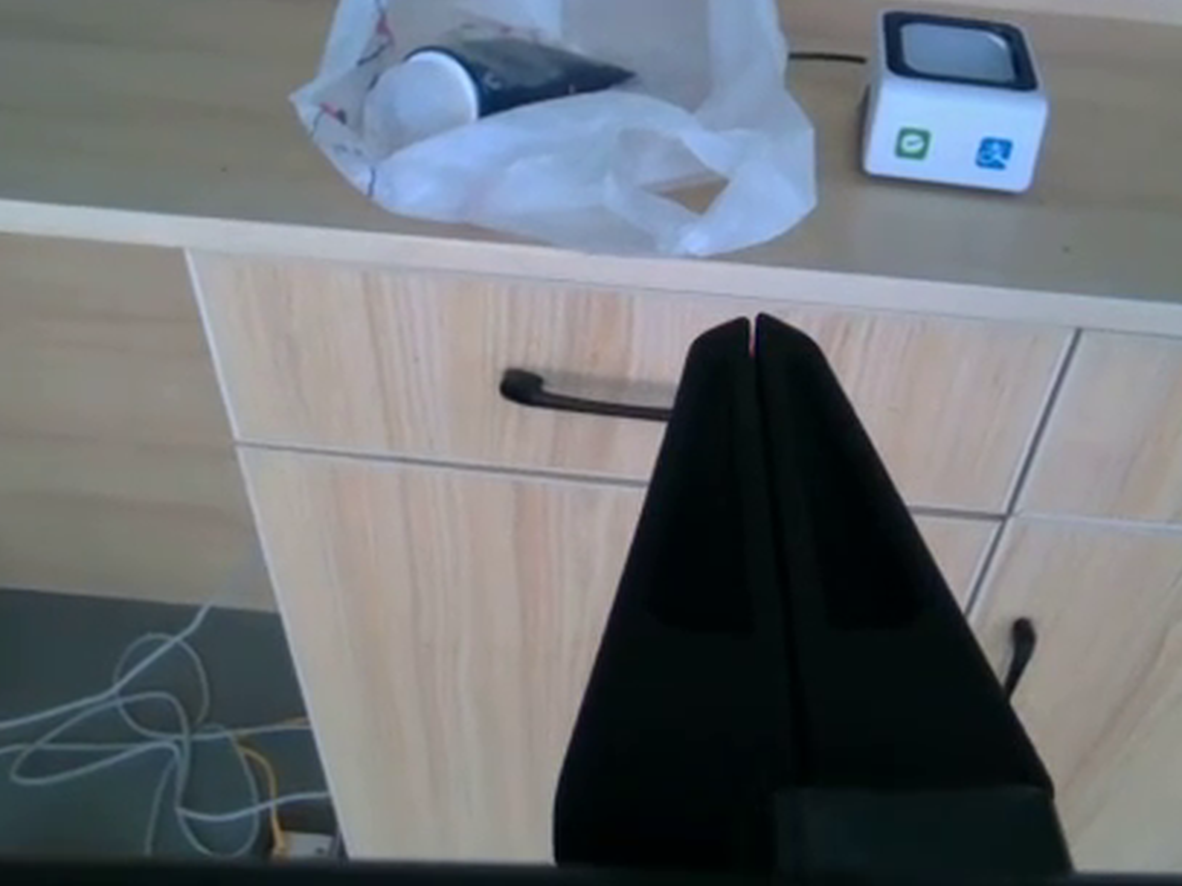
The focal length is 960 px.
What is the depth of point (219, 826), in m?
1.184
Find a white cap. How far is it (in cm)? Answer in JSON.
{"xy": [425, 97], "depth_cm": 50.4}
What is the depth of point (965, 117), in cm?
52.7
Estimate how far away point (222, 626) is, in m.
1.380
